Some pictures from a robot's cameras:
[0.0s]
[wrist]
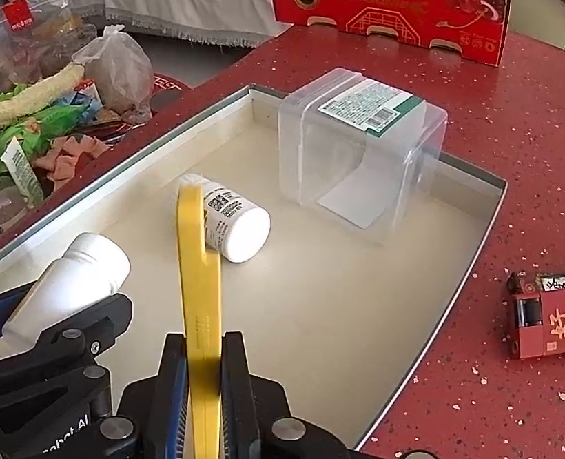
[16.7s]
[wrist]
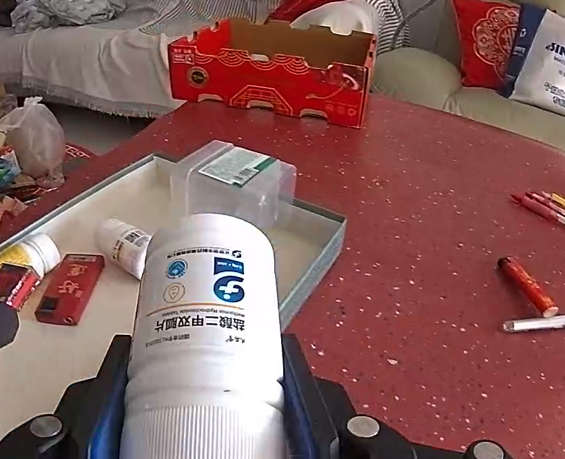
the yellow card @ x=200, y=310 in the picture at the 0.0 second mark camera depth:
10.7 centimetres
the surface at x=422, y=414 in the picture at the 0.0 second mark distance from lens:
17.8 centimetres
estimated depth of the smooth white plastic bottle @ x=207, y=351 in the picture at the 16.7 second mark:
8.7 centimetres
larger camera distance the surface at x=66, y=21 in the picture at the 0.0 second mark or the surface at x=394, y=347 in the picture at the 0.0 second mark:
the surface at x=66, y=21 in the picture at the 0.0 second mark
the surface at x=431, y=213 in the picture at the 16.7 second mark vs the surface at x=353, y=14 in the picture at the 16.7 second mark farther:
the surface at x=353, y=14 in the picture at the 16.7 second mark
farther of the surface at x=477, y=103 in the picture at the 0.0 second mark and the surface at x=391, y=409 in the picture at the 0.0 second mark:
the surface at x=477, y=103 in the picture at the 0.0 second mark
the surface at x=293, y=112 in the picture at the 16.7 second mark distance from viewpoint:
58.4 centimetres
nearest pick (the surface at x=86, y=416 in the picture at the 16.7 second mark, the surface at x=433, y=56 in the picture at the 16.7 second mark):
the surface at x=86, y=416 in the picture at the 16.7 second mark
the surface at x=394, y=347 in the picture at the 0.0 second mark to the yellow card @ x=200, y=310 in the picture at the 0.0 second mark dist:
12.4 centimetres
